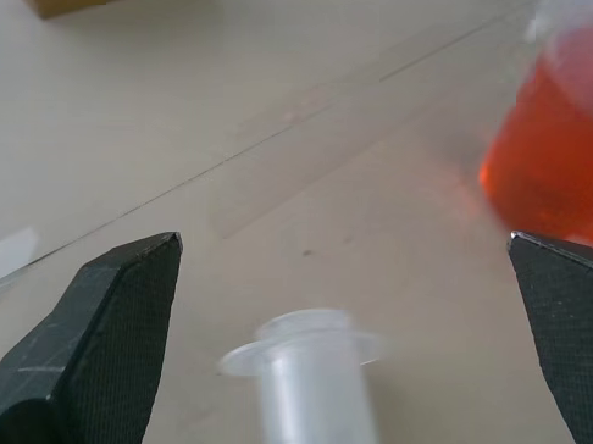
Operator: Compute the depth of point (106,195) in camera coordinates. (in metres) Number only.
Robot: 0.209
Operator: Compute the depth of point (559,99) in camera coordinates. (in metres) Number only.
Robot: 0.186
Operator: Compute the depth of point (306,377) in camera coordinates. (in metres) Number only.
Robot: 0.154
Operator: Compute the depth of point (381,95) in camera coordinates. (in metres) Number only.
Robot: 0.268
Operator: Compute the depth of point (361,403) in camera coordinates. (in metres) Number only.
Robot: 0.153
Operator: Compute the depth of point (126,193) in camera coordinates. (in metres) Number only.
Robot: 0.211
